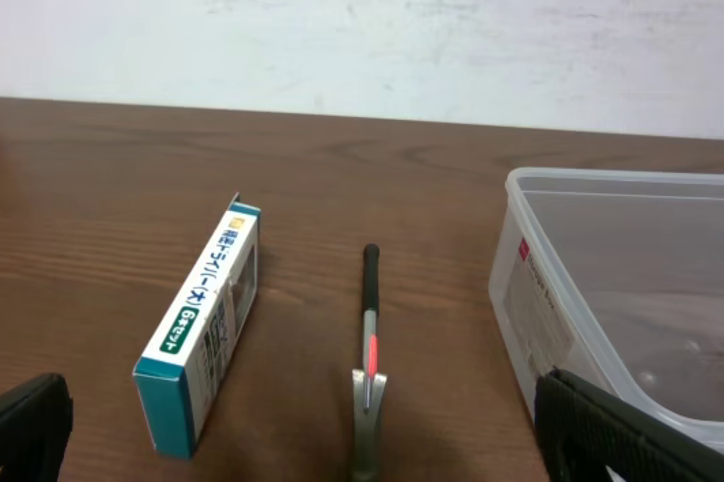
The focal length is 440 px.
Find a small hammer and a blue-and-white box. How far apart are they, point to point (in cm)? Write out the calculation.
Small hammer: pixel (369, 351), depth ≈ 26.3 cm
Blue-and-white box: pixel (203, 326), depth ≈ 21.6 cm
Offset in the image plane ≈ 9.0 cm
Depth offset = 26.3 − 21.6 = 4.7 cm
Distance = √(offset in the image plane² + depth offset²) = √(9.0² + 4.7²) = 10.2 cm
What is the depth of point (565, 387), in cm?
8.3
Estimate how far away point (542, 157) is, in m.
0.52
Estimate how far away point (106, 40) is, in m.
0.57
